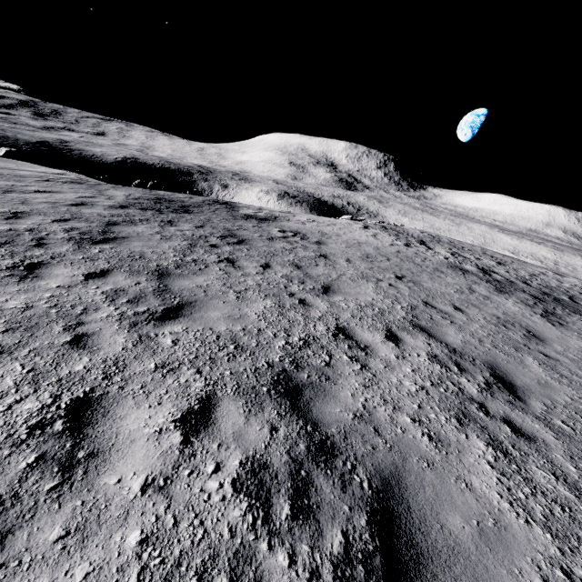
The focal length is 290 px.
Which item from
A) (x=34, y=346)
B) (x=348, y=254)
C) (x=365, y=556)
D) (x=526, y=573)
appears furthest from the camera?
(x=348, y=254)

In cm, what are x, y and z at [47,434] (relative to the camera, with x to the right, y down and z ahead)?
(-202, 119, 241)

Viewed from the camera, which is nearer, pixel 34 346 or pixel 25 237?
pixel 34 346

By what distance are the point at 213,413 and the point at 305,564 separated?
148 cm

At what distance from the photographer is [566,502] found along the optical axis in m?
2.97

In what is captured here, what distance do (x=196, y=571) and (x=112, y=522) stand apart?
2.14ft

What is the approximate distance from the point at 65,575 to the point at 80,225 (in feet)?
28.5

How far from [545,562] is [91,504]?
3545 mm

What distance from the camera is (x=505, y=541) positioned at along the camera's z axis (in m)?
2.46

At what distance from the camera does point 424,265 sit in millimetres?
13773

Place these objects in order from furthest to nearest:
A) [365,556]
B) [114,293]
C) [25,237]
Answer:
[25,237] → [114,293] → [365,556]

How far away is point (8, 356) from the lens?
3174 millimetres

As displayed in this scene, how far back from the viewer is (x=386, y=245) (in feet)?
54.3

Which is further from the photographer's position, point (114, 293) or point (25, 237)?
point (25, 237)

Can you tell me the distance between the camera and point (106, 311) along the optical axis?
448 centimetres

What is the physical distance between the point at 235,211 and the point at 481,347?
13441mm

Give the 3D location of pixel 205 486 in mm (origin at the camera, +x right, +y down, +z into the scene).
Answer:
(-659, 1519, 2256)

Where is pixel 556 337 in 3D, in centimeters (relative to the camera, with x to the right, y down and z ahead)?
(748, 132, 818)

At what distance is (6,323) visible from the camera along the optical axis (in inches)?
146

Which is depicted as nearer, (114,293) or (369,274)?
(114,293)

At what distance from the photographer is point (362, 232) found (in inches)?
775

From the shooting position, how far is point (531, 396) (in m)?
4.85

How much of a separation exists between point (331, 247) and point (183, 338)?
377 inches
